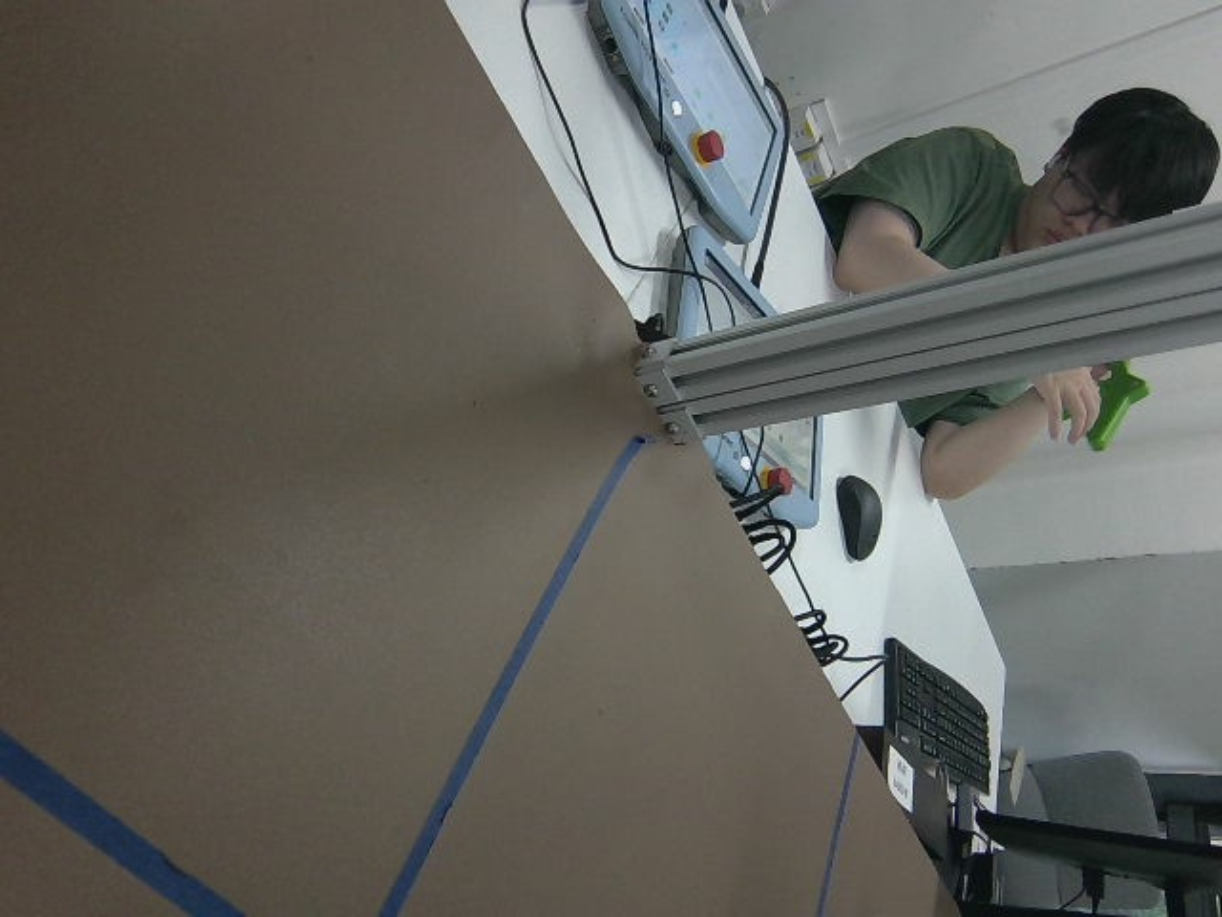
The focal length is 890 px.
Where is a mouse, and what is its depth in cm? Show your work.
Position in the image: (860, 501)
Edges: (859, 478), (859, 558)
Apparent span = 558 - 478 = 80 px
Physical span ≈ 10.1 cm
Depth = focal length * physical span / apparent span = 890 * 10.1 / 80 = 112.4 cm
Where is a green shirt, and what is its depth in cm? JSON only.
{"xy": [951, 176], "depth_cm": 125.7}
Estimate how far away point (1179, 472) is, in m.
2.22
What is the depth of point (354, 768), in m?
0.37
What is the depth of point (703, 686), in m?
0.60
